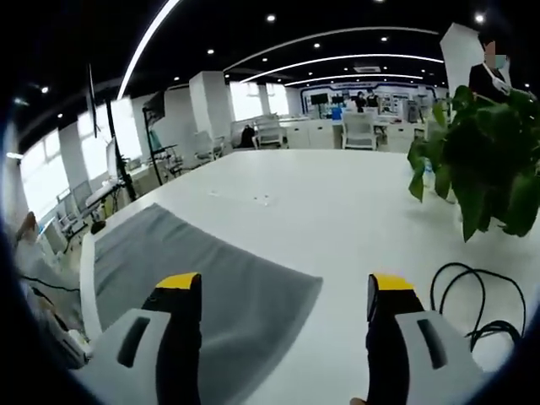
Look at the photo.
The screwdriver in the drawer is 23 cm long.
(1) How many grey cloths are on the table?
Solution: There is one grey cloth on the table.
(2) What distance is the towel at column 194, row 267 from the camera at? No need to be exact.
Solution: about 29 cm
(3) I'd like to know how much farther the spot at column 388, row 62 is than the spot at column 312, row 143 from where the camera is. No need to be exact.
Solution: about 98 cm
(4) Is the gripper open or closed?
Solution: The gripper is open.
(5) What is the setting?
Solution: An open-plan office
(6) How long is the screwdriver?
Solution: The screwdriver is 23 cm long.
